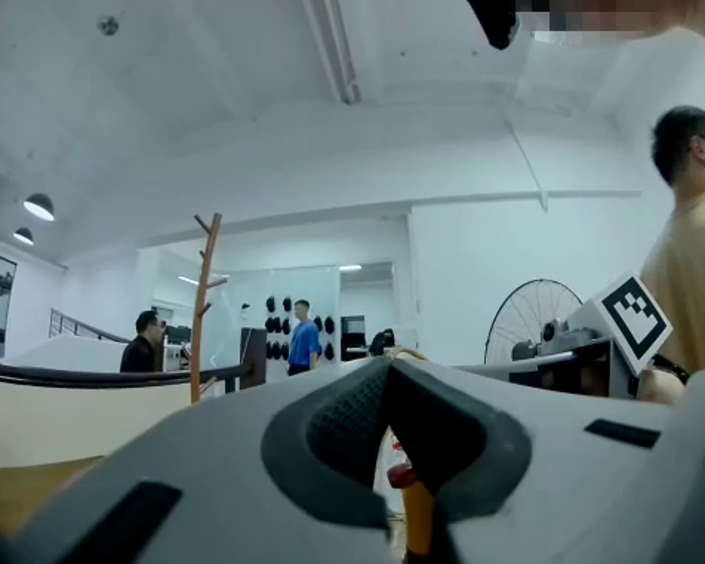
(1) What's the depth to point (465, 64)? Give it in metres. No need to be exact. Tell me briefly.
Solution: The camera is 1.3m from point (465, 64).
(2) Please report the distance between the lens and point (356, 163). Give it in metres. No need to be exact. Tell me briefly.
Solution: Approximately 1.7m.
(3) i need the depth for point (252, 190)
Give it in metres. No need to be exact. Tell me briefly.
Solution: Looks like 1.9m.
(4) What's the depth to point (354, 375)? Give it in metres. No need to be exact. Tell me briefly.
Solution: It's roughly 0.1m from the lens.
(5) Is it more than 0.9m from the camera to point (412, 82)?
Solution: yes
